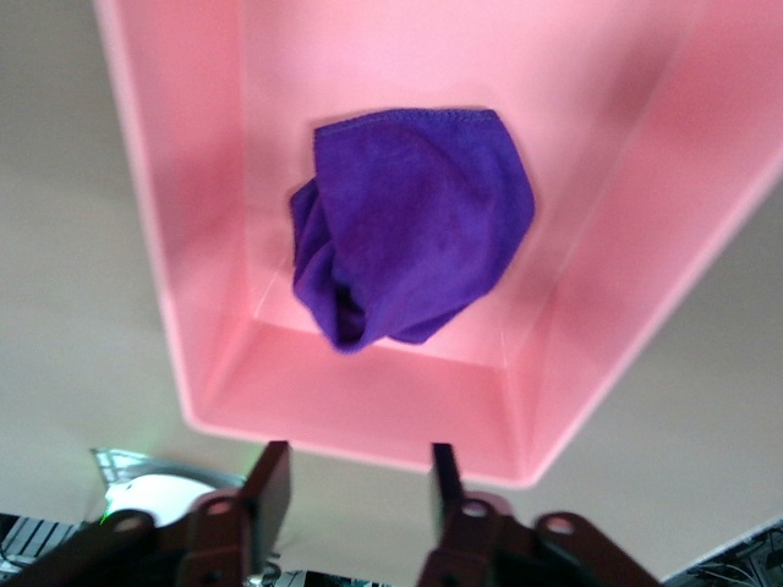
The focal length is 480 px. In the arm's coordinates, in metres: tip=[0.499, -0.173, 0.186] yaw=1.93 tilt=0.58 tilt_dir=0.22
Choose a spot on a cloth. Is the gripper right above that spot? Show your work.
Cloth: at (410, 257)
Spot straight below the gripper: (393, 244)
Error right in the image ≈ 0.009 m
Error up in the image ≈ -0.007 m
Image right, in the arm's axes = (cos(yaw), sin(yaw)) = (cos(1.93), sin(1.93)) = (-0.352, 0.936)
Image up, in the arm's axes = (-sin(yaw), cos(yaw)) = (-0.936, -0.352)
Move = error right × image right + error up × image up = 0.009 × (-0.352, 0.936) + (-0.007) × (-0.936, -0.352) = (0.003, 0.011) m
Goal = tip + move = (0.499, -0.173) + (0.003, 0.011) = (0.502, -0.162) m
Length of the move = √(0.003² + 0.011²) = 0.011 m
Lined up (within 0.02 m)? 0.011 < 0.02, so yes
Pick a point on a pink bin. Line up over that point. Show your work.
Pink bin: at (367, 429)
Spot straight below the gripper: (393, 244)
Error right in the image ≈ -0.018 m
Error up in the image ≈ -0.140 m
Image right, in the arm's axes = (cos(yaw), sin(yaw)) = (cos(1.93), sin(1.93)) = (-0.352, 0.936)
Image up, in the arm's axes = (-sin(yaw), cos(yaw)) = (-0.936, -0.352)
Move = error right × image right + error up × image up = -0.018 × (-0.352, 0.936) + (-0.140) × (-0.936, -0.352) = (0.137, 0.032) m
Goal = tip + move = (0.499, -0.173) + (0.137, 0.032) = (0.636, -0.141) m
Length of the move = √(0.137² + 0.032²) = 0.141 m
Already lined up (within 0.02 m)? 0.141 ≥ 0.02, so no
